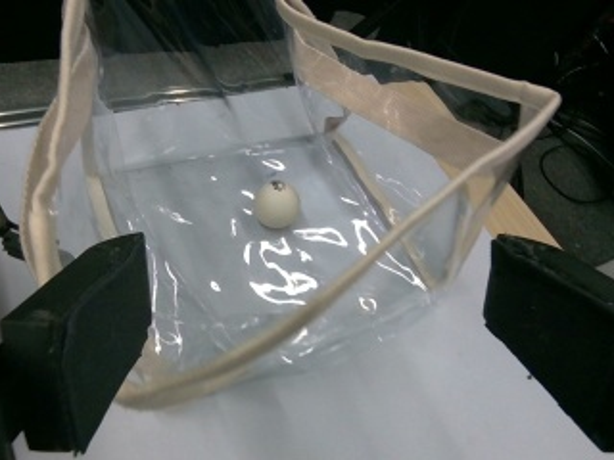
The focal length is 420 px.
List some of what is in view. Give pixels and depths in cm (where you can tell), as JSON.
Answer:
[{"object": "small white ball", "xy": [275, 204], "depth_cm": 35.7}, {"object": "clear bag", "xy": [261, 269]}]

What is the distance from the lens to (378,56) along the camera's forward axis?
0.763ft

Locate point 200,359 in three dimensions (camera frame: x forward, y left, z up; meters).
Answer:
(0.294, 0.076, -0.093)

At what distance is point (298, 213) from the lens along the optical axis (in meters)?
0.380

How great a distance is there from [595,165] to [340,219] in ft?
5.319

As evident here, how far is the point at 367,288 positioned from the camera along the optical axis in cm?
35.9

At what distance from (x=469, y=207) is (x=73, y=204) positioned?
30.2cm

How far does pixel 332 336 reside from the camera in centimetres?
32.8

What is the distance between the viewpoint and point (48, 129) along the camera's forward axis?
174mm

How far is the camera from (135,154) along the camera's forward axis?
0.366 m

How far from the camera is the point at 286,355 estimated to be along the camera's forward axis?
0.311m

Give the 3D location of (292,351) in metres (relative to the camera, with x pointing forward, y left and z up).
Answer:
(0.314, 0.011, -0.092)

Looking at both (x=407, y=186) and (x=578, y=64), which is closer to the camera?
(x=407, y=186)

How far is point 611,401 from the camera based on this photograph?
0.065 m

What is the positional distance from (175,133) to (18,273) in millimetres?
181

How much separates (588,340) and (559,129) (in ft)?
6.156

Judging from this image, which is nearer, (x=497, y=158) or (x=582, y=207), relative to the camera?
(x=497, y=158)
